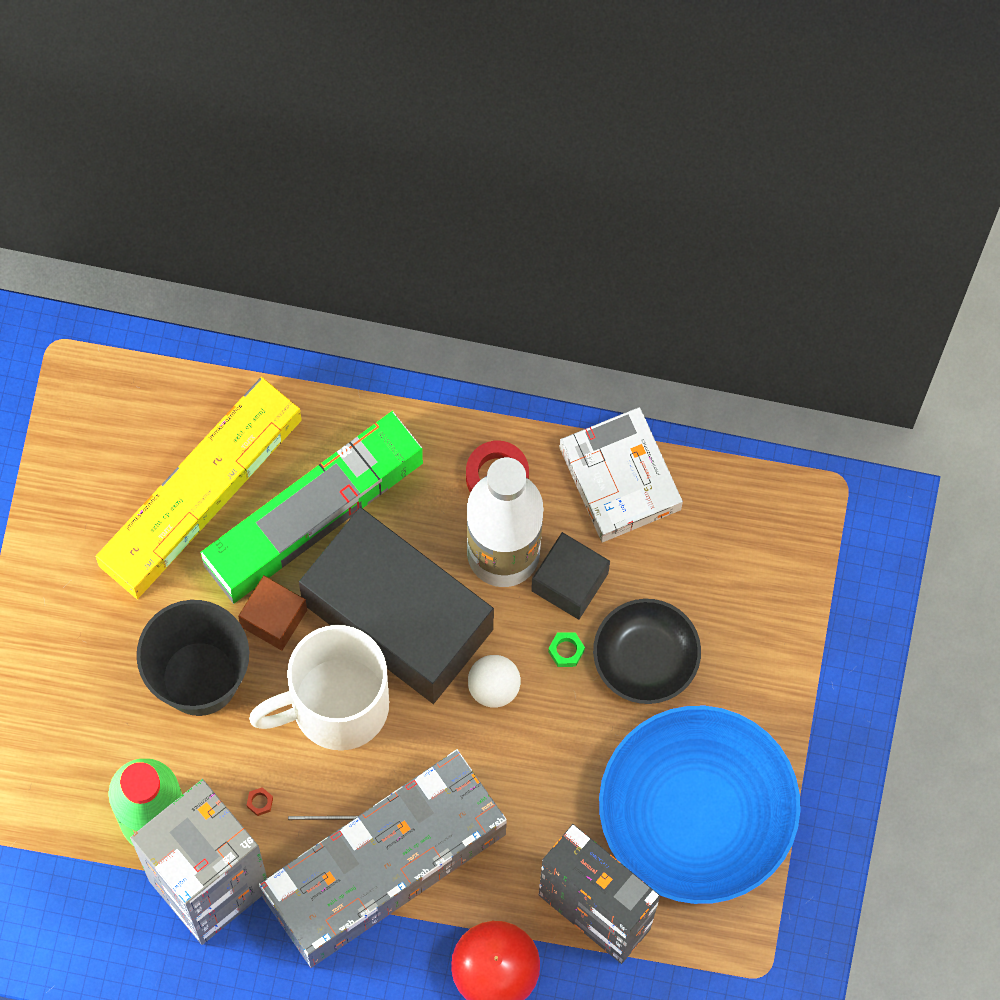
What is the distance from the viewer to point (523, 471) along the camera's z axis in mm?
3065

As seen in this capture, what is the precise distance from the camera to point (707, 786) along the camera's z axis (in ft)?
10.608

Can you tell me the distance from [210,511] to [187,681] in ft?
0.461

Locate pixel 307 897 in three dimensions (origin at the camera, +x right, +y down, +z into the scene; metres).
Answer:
(-0.151, 0.312, 3.141)

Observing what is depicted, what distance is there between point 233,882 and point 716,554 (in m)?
0.505

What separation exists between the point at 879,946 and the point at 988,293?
0.684 metres

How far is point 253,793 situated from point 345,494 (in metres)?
0.253

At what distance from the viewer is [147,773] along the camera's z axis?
10.105ft

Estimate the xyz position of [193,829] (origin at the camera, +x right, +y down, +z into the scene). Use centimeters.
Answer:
(-23.1, 24.9, 302.3)

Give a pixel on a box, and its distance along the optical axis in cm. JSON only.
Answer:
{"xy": [201, 861], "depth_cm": 301.7}

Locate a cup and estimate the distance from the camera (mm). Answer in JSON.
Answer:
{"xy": [193, 656], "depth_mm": 3257}

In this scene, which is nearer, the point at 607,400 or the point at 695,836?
the point at 695,836

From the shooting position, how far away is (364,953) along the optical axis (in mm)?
3200

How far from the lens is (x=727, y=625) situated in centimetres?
327.3

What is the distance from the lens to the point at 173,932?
320.3cm

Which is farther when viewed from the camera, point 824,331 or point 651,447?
point 824,331

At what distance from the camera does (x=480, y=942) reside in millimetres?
3141

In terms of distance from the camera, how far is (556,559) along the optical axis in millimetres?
3238

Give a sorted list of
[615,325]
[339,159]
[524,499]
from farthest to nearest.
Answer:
[615,325], [339,159], [524,499]
